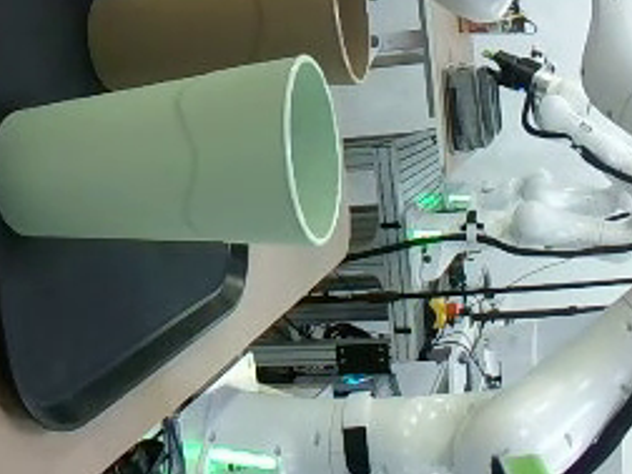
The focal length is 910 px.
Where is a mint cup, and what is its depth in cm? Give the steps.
Pixel: (224, 156)
Edges: (166, 84), (166, 239)
Span in the image = 239 - 84 = 155 px
Physical span ~ 7.1 cm
Distance from the camera = focal length * physical span / span in the image = 910 * 7.1 / 155 = 41.7 cm
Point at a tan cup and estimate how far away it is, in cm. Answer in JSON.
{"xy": [292, 1], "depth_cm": 48.4}
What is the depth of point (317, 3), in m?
0.478
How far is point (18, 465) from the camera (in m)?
0.435
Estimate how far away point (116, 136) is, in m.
0.408
